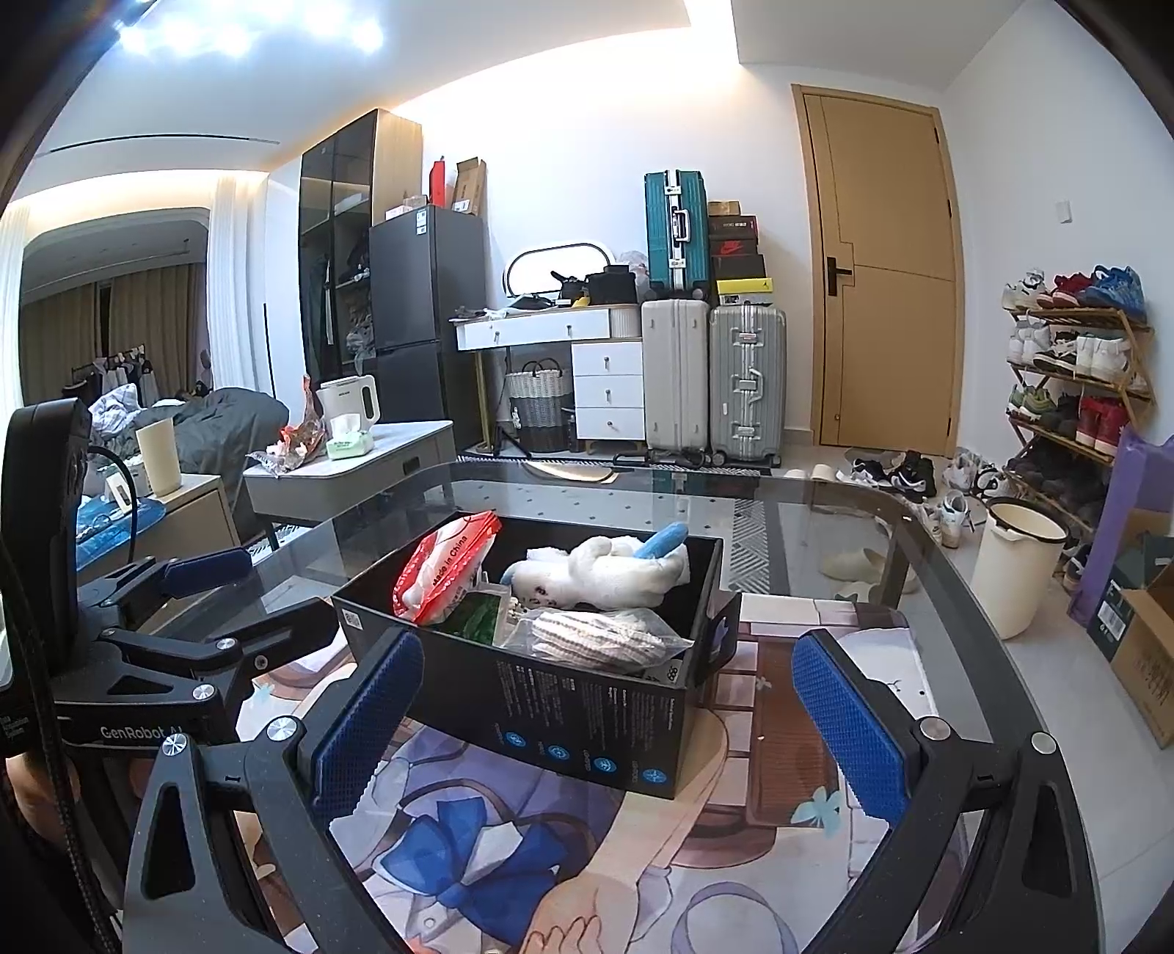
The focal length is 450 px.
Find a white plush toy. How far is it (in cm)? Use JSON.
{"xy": [609, 574], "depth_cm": 19.3}
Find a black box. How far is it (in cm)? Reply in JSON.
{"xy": [596, 726], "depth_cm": 15.9}
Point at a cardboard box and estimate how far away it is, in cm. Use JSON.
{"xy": [470, 173], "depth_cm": 216.4}
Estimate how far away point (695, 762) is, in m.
0.188
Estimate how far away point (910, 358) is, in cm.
198.6
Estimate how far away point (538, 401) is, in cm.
225.4
